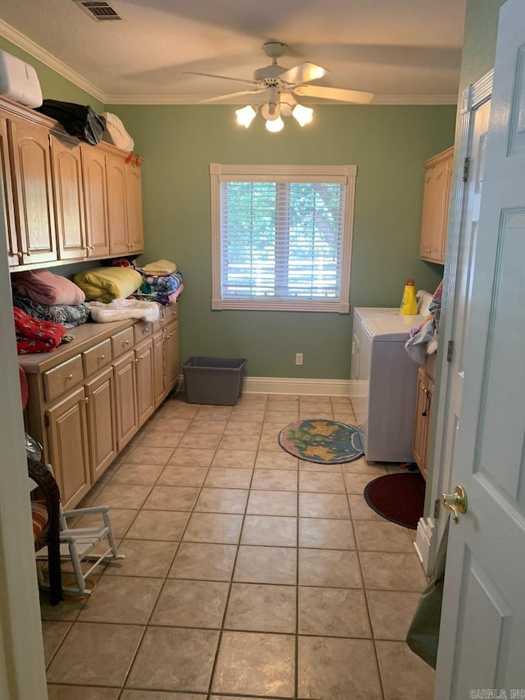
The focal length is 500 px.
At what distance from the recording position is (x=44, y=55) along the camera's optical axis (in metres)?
3.28

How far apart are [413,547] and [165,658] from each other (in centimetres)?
134

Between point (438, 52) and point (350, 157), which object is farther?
point (350, 157)

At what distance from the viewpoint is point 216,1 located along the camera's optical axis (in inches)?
99.0

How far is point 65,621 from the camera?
80.4 inches

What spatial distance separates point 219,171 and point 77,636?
3.79m

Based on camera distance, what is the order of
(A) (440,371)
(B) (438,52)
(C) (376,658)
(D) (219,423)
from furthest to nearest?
(D) (219,423) → (B) (438,52) → (A) (440,371) → (C) (376,658)

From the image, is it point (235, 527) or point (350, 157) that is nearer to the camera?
point (235, 527)

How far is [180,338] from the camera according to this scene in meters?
4.93

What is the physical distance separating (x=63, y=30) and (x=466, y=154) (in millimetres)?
2447

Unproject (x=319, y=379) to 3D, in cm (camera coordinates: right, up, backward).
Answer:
(57, -29, -493)

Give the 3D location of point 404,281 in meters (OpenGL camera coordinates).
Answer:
(1.31, 0.64, -4.61)

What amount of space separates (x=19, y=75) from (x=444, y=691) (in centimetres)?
295

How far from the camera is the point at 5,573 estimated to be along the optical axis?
3.03 feet

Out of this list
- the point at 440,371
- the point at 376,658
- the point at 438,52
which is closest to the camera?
the point at 376,658

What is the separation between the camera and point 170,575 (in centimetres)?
233

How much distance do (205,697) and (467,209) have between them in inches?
81.2

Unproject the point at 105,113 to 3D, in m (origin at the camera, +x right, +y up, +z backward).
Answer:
(-1.23, 1.85, -3.88)

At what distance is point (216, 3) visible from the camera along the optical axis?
2.54 metres

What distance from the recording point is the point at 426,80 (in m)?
3.81

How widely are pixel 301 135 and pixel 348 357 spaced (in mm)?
2086

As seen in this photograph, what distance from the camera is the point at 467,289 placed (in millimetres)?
2004

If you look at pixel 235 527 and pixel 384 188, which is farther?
pixel 384 188
